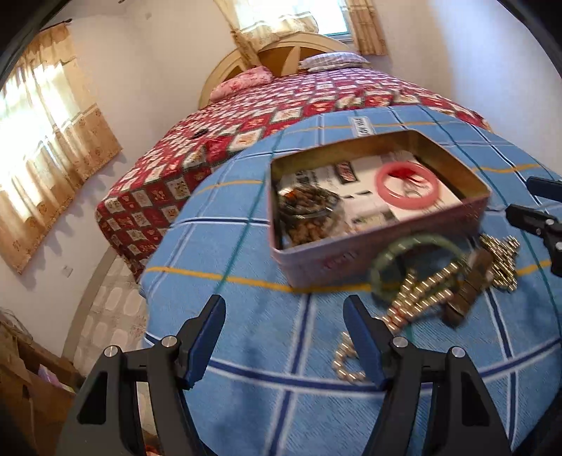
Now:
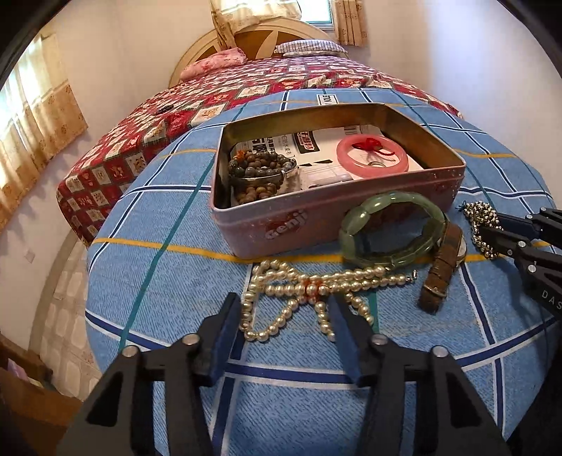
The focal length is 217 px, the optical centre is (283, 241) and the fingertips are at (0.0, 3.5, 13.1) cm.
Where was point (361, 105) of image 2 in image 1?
[394, 133]
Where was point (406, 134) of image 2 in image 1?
[436, 159]
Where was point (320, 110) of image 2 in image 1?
[357, 141]
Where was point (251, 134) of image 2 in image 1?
[294, 167]
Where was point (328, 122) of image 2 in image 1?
[365, 151]
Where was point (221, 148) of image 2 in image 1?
[269, 183]
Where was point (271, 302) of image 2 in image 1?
[324, 327]
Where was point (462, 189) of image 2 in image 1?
[489, 210]
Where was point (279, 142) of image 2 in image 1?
[321, 174]
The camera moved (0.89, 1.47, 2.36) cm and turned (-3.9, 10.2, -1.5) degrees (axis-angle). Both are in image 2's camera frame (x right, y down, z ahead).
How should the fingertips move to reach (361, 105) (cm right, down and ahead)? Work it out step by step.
Same point in image 1: (394, 133)
Lens distortion: too large to triangulate
Depth by eye: about 21.4 cm
Right of the camera: about 9.6 cm
Down from the camera: about -16.6 cm
Offset = (right, down, depth) - fingertips = (9.6, -16.6, 21.4) - (0.0, 3.5, 13.1) = (9.6, -20.1, 8.3) cm
Is that point where the fingertips would close? no
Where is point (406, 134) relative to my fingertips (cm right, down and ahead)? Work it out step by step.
Same point in image 1: (436, 159)
Lens distortion: too large to triangulate
Depth by eye: about 19.6 cm
Right of the camera: about 14.1 cm
Down from the camera: about -12.2 cm
Offset = (right, down, depth) - fingertips = (14.1, -12.2, 19.6) - (0.0, 3.5, 13.1) = (14.1, -15.7, 6.5) cm
Is that point where the fingertips would close? no
